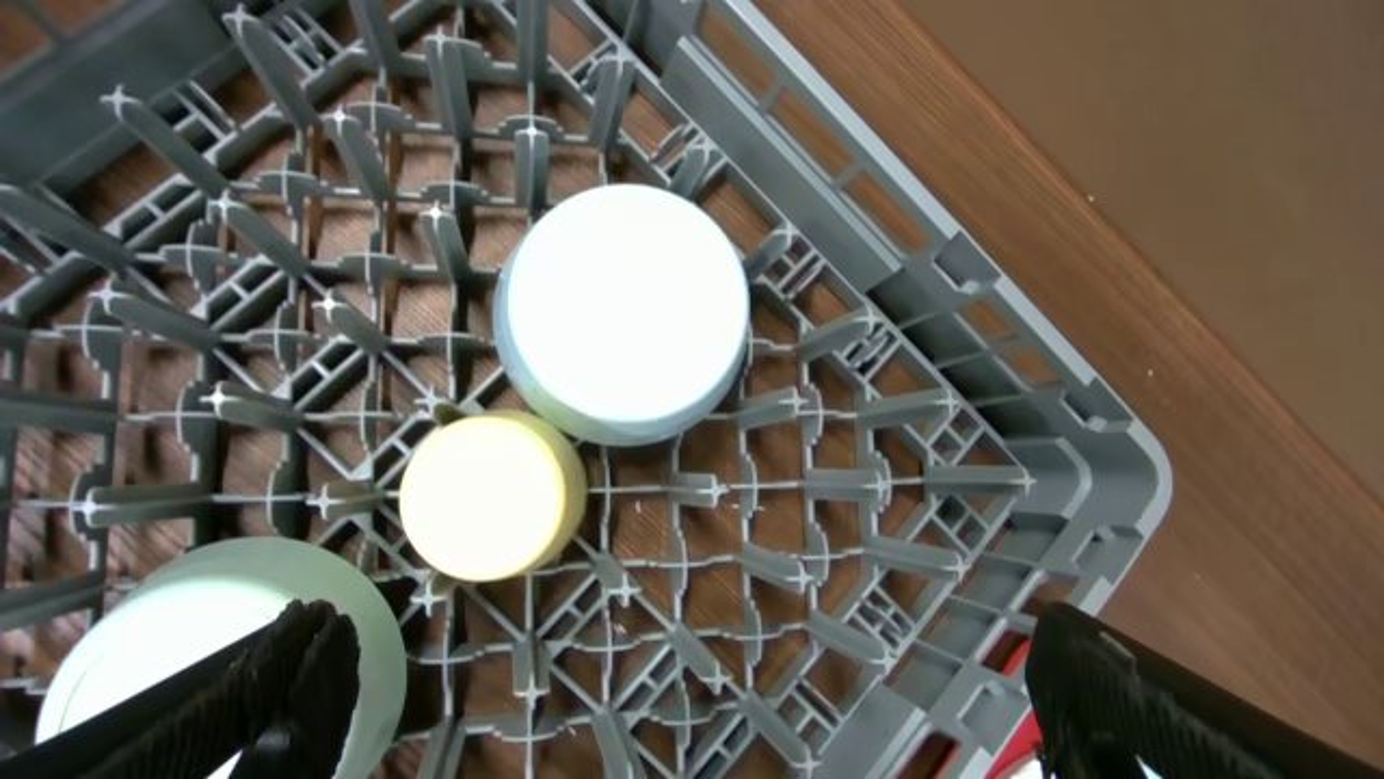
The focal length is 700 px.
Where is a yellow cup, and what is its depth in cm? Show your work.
Pixel: (496, 498)
Edge pixels: (474, 417), (510, 575)
Size in the image = sqrt((510 - 474)**2 + (575 - 417)**2) = 162 px
Physical size ~ 5.7 cm
Depth = focal length * physical size / size in the image = 700 * 5.7 / 162 = 24.6 cm
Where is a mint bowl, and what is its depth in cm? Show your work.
Pixel: (623, 310)
Edge pixels: (534, 225), (714, 405)
Size in the image = sqrt((714 - 534)**2 + (405 - 225)**2) = 255 px
Physical size ~ 10.4 cm
Depth = focal length * physical size / size in the image = 700 * 10.4 / 255 = 28.5 cm
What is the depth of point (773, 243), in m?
0.31
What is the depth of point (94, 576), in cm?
30.2
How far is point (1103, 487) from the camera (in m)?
0.35
